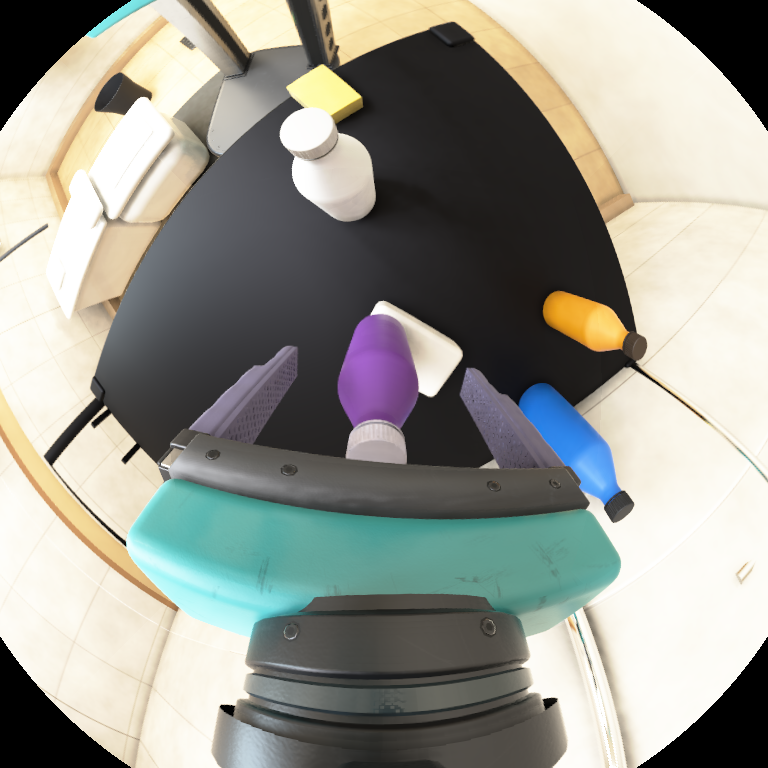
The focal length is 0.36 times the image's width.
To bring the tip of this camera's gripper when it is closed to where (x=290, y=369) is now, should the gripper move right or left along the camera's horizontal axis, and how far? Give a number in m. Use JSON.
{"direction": "left", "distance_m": 0.063}

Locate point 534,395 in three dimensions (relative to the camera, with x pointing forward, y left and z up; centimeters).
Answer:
(40.0, -24.1, -1.8)

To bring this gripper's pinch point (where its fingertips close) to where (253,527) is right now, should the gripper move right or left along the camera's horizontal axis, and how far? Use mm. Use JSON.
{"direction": "left", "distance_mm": 26}

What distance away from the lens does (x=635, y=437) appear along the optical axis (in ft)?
1.001

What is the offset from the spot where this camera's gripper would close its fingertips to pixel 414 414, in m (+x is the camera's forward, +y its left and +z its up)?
(0.237, -0.051, -0.059)

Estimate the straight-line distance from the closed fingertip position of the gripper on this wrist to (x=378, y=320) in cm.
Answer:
9.7

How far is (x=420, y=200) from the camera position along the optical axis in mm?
303

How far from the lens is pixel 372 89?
0.730 ft

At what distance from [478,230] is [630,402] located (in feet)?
1.280

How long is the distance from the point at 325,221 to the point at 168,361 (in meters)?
0.370

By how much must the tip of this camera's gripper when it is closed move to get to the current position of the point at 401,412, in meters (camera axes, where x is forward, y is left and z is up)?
(-0.034, -0.013, -0.027)

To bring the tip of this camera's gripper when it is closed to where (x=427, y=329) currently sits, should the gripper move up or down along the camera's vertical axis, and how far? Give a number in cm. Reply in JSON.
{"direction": "up", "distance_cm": 5.9}

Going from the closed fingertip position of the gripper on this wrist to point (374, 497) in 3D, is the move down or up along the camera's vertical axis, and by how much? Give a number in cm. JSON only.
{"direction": "down", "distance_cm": 3.8}

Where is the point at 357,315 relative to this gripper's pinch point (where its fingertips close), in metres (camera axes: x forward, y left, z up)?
(0.166, 0.035, 0.085)

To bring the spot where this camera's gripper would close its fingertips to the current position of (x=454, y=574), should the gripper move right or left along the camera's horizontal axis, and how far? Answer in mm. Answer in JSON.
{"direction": "right", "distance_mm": 16}

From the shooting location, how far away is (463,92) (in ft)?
0.721

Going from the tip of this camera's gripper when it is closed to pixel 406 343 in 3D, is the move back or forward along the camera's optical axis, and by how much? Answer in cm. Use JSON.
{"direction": "forward", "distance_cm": 4.9}

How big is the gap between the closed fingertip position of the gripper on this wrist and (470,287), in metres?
0.227

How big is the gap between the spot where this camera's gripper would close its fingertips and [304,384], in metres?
0.245

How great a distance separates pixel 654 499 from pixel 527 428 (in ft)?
1.088
